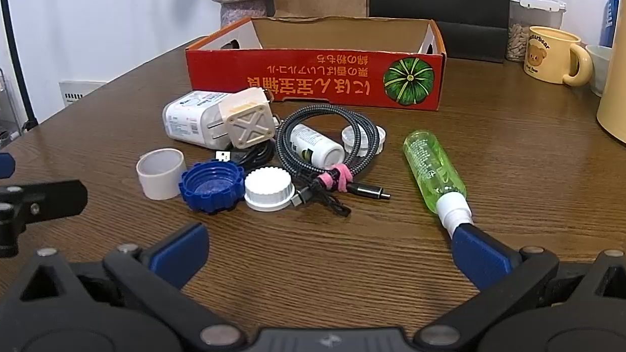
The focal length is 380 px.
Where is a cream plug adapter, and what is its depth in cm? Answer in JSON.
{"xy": [245, 122], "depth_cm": 32.1}
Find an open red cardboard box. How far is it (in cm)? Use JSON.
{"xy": [315, 80], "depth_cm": 44.7}
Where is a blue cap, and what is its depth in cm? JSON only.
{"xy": [212, 188], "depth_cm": 29.4}
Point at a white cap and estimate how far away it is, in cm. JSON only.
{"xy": [268, 188], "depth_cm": 28.4}
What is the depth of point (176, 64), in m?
0.660
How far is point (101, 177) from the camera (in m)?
0.327
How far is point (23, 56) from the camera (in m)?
1.181
